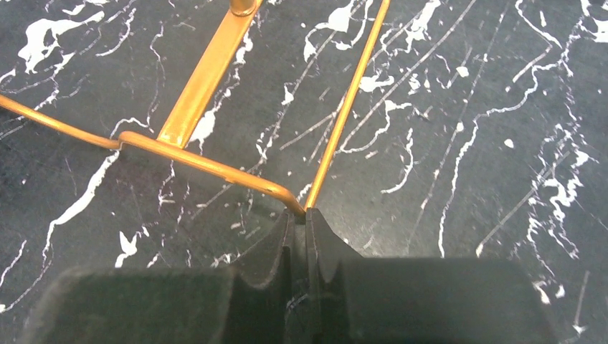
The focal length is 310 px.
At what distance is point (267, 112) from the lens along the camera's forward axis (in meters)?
0.176

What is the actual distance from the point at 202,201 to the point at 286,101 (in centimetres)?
7.2

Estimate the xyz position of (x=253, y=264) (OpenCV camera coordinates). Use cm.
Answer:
(-1.5, 2.6, 9.0)

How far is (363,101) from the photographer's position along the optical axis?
176 mm

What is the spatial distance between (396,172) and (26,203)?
197 mm

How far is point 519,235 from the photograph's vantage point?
0.500ft

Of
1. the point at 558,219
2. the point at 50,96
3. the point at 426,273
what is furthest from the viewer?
the point at 50,96

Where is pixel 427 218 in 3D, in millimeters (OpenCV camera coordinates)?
(62, 22, 156)

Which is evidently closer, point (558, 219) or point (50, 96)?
point (558, 219)

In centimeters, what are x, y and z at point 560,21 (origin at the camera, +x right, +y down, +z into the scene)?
(15.6, -9.4, 18.8)

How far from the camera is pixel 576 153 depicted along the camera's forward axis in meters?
0.164

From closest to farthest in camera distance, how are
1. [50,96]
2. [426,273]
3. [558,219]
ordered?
1. [426,273]
2. [558,219]
3. [50,96]

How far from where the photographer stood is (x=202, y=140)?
0.564 feet

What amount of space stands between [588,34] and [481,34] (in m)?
0.063

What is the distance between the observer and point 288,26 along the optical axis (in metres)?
0.193

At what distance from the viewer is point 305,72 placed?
183mm

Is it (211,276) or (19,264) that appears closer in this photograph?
(211,276)

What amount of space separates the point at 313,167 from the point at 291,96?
1.75 inches

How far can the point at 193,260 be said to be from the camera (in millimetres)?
153

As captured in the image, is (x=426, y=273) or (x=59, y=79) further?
(x=59, y=79)

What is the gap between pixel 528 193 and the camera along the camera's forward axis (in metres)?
0.158

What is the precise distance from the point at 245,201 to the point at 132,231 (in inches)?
2.36

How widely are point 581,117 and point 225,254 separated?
0.205 m
